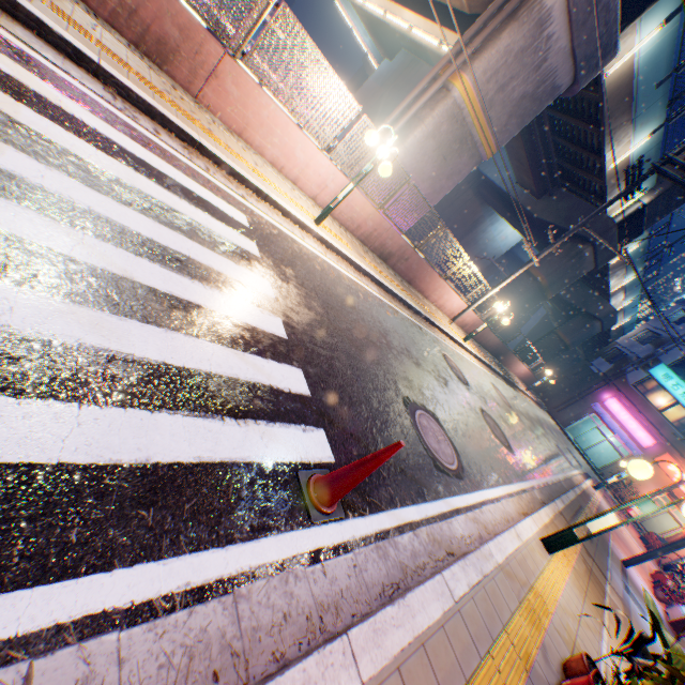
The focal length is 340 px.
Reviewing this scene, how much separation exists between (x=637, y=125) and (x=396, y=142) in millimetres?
11573

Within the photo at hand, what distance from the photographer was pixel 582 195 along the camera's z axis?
19109 mm

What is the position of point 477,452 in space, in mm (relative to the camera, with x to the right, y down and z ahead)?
(2707, 2193, 6848)

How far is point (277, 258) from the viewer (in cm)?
527

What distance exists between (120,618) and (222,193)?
17.1ft

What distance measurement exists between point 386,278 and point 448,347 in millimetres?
3959

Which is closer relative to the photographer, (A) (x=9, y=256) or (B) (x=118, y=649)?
(B) (x=118, y=649)

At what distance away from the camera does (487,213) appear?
28156 mm

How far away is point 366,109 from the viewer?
27531 mm

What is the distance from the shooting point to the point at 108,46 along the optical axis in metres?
4.88

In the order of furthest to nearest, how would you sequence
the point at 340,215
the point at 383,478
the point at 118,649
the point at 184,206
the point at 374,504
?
1. the point at 340,215
2. the point at 184,206
3. the point at 383,478
4. the point at 374,504
5. the point at 118,649

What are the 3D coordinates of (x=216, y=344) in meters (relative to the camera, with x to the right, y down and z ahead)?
(-1.08, 0.01, 2.95)

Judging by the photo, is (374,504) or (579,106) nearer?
(374,504)

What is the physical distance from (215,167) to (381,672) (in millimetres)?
6451

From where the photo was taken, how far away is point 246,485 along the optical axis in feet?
7.48

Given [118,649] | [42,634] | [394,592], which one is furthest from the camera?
[394,592]

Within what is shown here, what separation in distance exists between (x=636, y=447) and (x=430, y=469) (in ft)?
115

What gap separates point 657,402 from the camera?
97.4 feet

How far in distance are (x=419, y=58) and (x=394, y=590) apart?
3452 centimetres

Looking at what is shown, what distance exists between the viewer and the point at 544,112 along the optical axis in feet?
52.1

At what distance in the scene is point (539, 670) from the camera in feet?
10.3

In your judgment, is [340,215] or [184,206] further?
[340,215]

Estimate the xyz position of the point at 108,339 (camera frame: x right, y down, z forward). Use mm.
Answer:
(-1492, -17, 2186)
